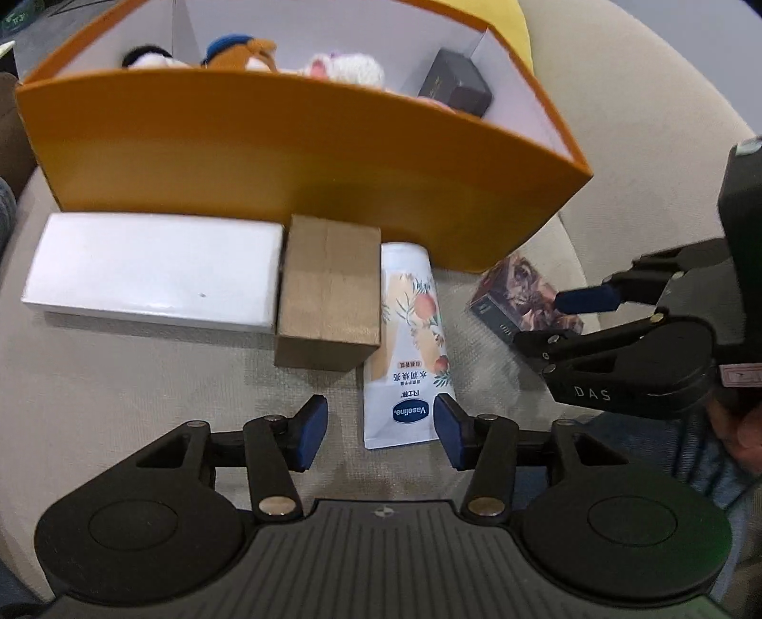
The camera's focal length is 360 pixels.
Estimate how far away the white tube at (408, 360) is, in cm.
22.1
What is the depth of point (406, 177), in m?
0.157
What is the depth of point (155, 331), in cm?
17.7
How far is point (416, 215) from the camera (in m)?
0.192
